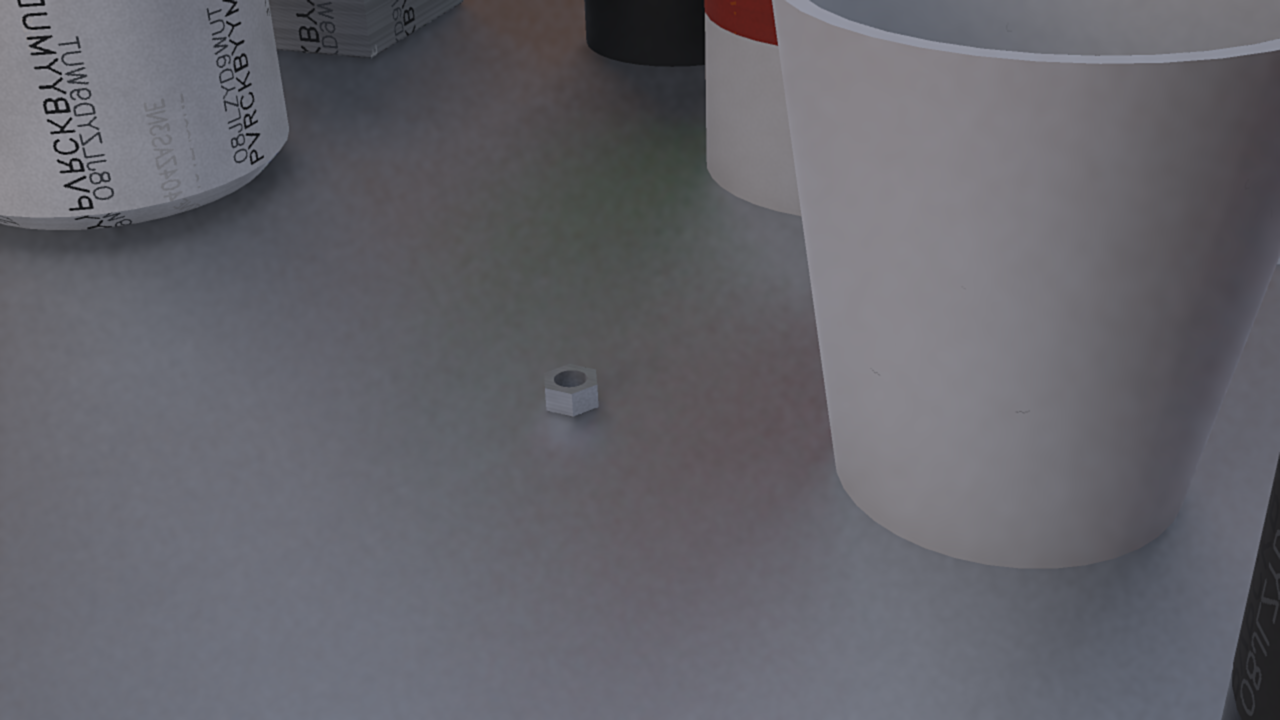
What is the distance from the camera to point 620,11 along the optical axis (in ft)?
1.430

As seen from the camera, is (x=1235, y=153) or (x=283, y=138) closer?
(x=1235, y=153)

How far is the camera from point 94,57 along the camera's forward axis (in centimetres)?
32.2

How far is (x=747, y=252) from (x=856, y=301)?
0.114m

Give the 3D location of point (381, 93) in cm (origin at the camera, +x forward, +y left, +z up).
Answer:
(42.6, 7.6, 7.8)

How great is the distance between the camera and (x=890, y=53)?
18.2 cm

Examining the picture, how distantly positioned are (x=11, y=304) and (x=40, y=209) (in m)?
0.034

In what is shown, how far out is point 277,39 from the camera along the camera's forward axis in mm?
462

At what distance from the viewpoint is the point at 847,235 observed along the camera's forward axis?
0.205 m

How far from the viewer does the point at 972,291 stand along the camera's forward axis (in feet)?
0.639

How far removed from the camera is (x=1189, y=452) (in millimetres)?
218

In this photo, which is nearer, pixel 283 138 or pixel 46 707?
pixel 46 707

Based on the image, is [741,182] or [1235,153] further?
[741,182]

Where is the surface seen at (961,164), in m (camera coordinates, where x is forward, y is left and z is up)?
(0.184, -0.041, 0.025)

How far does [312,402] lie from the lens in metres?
0.273

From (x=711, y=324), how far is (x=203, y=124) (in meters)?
0.136

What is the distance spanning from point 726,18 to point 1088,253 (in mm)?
164
